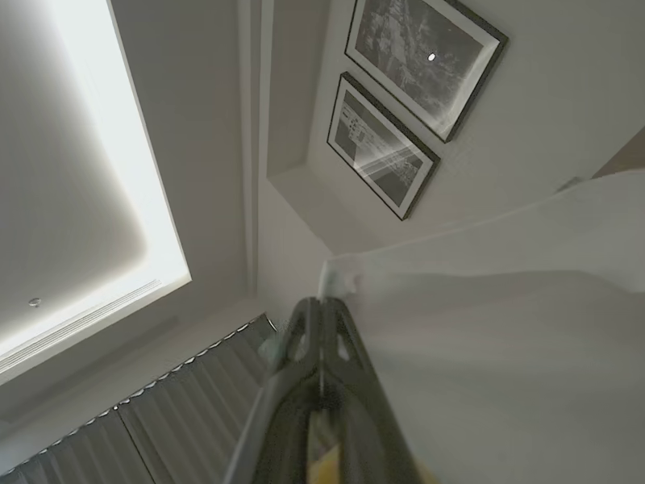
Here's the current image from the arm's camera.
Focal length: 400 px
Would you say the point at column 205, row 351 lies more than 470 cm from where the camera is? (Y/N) N
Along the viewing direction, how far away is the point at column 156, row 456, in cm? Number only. 301.5
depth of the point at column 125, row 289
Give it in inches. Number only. 111.1
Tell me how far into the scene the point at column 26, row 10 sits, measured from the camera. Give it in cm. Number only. 137.7
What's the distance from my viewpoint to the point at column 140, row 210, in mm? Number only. 2373
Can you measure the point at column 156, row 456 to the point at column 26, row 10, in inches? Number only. 119.7
